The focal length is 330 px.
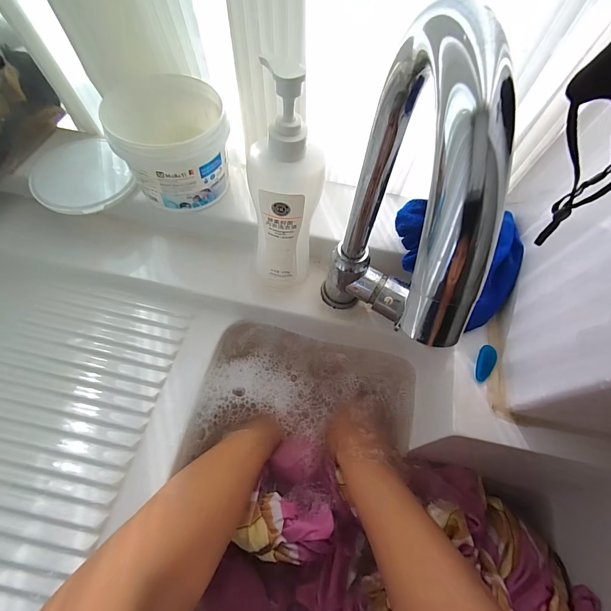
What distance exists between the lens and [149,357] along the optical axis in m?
0.368

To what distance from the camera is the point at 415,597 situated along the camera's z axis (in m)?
0.255

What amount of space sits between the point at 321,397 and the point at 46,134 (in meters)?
0.497

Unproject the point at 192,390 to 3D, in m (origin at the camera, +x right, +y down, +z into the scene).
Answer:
(-0.123, 0.092, 0.360)

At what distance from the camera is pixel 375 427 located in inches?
15.44

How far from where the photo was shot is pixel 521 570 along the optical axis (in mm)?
346

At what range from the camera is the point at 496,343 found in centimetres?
35.2

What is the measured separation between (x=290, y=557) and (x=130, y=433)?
8.03 inches

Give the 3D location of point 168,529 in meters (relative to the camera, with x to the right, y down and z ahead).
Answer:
(-0.101, 0.165, 0.244)

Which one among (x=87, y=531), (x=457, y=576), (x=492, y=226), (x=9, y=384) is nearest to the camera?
(x=492, y=226)

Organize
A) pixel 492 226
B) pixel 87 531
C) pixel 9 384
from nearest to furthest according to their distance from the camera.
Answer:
pixel 492 226, pixel 87 531, pixel 9 384

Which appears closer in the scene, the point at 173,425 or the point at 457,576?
the point at 457,576

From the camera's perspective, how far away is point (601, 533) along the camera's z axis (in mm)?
346

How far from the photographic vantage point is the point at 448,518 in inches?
14.01

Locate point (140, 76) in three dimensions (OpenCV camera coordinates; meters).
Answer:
(-0.181, -0.251, 0.364)

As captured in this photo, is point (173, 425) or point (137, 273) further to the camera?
point (137, 273)

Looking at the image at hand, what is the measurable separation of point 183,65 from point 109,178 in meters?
0.158

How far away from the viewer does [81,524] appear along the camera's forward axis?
288 mm

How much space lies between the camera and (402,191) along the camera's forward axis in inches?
17.57

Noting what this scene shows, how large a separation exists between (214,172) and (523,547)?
21.15 inches

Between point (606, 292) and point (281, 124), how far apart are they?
264 millimetres

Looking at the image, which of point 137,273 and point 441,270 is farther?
point 137,273

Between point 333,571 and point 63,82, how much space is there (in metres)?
0.651
